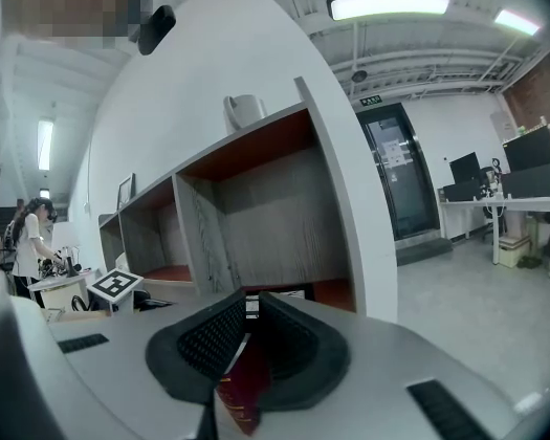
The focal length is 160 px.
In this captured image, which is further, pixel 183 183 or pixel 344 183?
pixel 183 183

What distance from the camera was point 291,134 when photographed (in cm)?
23.9

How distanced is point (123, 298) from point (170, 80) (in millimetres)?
821

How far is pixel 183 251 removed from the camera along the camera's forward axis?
0.45 meters

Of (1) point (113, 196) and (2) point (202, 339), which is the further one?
(1) point (113, 196)

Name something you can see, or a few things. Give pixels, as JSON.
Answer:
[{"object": "person", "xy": [28, 243]}]

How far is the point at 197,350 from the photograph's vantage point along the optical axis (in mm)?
59

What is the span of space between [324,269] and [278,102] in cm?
38.5

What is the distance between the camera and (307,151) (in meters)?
0.31

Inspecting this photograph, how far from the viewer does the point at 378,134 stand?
8.141ft

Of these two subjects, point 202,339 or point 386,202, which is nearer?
point 202,339

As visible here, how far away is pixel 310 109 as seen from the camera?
17.4 centimetres

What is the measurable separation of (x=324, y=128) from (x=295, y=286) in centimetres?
27.8

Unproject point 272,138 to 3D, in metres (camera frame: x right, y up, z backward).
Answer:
(-0.001, 0.130, -0.238)

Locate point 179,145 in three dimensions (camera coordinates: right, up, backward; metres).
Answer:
(-0.310, 0.249, -0.434)

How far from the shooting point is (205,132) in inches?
15.59

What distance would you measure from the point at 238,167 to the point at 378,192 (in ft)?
0.93

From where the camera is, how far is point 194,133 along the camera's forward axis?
41.2 cm
